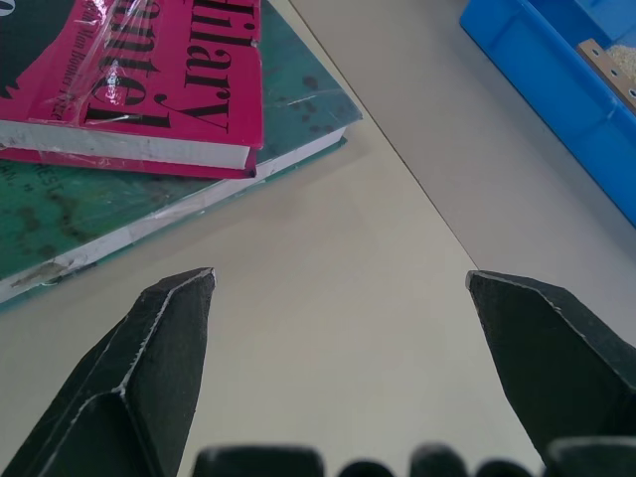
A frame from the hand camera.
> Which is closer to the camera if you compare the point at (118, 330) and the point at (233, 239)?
point at (118, 330)
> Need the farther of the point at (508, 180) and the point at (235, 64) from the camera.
point at (508, 180)
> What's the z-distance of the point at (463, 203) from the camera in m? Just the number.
0.307
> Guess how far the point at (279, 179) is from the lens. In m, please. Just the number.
0.267
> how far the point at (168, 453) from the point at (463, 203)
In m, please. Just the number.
0.286
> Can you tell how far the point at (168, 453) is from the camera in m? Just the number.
0.068
